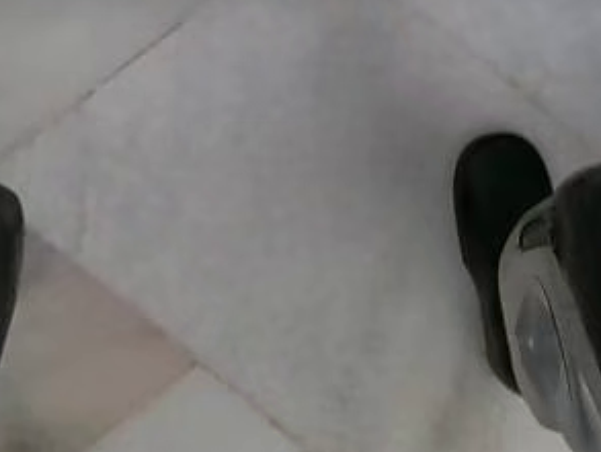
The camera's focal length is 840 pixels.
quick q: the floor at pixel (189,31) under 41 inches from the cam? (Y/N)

Y

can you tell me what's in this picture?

it's a blurry view looking down at a pale tiled surface, with a black and grey gripper-like part at the right and a bit of something dark at the left edge.

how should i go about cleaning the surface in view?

wipe it gently with a damp cloth

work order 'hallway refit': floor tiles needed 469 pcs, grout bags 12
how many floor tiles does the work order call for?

469 pcs

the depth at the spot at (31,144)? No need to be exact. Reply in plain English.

The camera is separated from the spot at (31,144) by 26 inches.

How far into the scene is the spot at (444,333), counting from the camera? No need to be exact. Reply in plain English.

Seen from the camera, the spot at (444,333) lies at a depth of 26 inches.

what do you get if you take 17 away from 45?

45 minus 17 is 28.

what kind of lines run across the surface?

thin, dark diagonal seams

